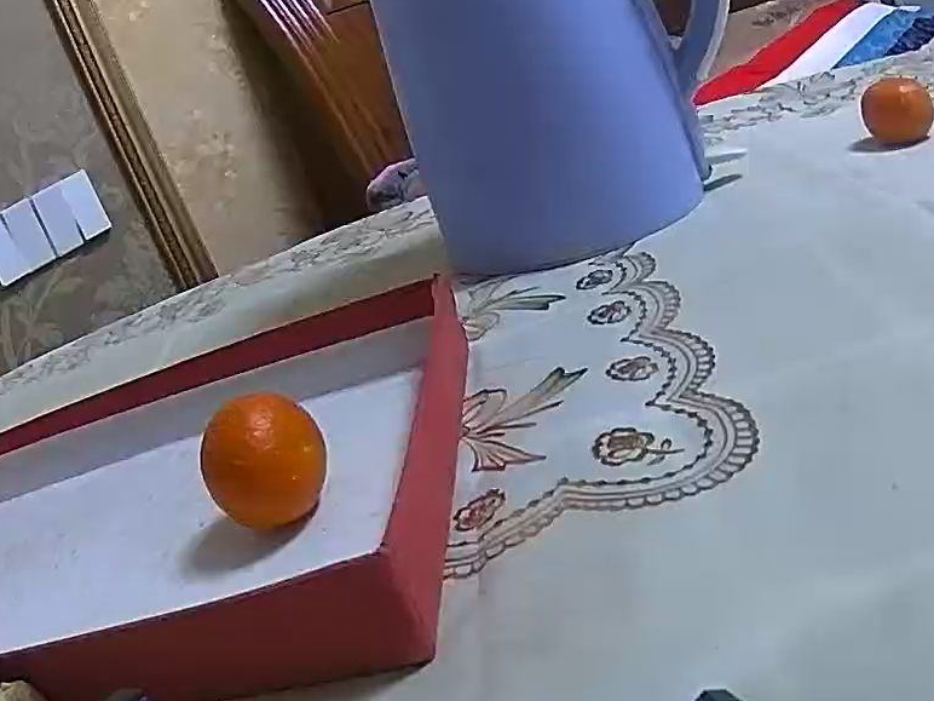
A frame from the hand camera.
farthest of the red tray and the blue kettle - the blue kettle
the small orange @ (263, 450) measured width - 4.0cm
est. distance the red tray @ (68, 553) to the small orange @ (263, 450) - 12.8cm
